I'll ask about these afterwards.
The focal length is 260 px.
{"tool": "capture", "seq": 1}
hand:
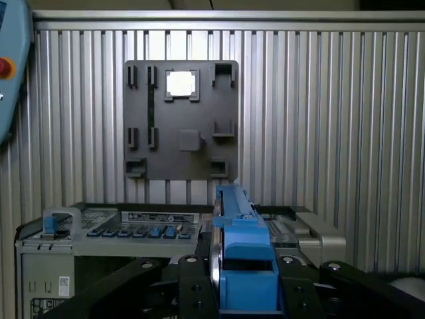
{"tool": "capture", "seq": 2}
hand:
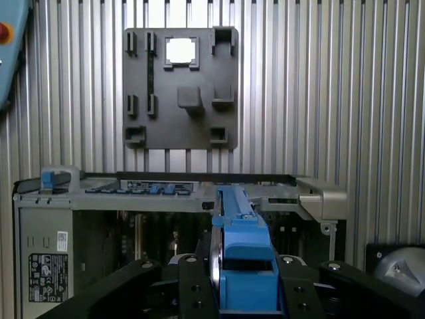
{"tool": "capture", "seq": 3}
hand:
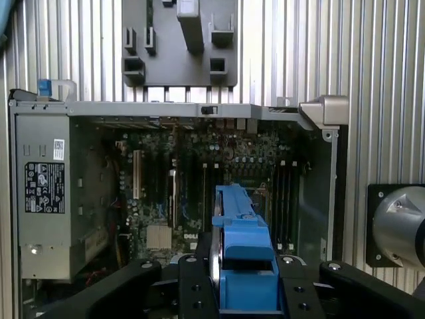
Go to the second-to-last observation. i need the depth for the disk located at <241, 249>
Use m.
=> 0.106 meters
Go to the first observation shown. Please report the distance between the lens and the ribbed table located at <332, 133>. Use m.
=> 0.482 meters
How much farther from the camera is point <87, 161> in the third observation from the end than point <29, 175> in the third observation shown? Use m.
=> 0.161 meters
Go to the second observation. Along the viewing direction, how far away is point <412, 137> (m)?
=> 0.482 meters
